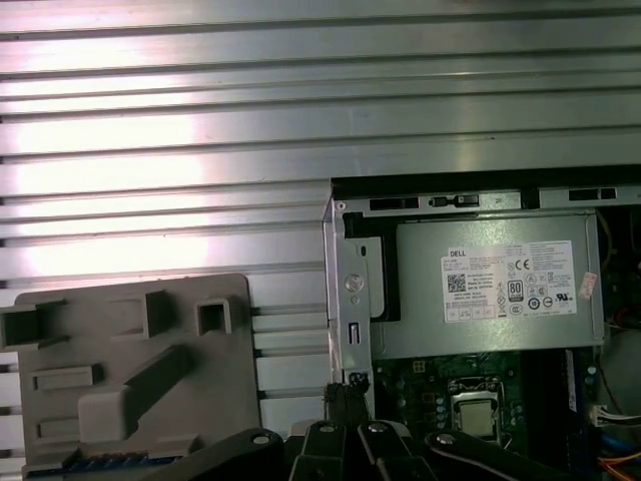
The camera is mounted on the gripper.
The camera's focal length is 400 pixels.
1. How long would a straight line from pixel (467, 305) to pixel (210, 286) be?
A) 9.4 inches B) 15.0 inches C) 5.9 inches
A)
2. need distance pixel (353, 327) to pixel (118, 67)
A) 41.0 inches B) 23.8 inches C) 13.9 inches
C)
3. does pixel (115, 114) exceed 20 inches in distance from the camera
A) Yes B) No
B)
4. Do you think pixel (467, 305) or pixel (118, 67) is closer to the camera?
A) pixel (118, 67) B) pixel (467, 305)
B)
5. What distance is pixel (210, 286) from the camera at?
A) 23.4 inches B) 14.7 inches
B)
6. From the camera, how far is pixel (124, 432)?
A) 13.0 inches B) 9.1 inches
B)
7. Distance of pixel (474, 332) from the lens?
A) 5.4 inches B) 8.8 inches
B)
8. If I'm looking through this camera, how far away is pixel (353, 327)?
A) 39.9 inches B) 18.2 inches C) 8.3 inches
C)
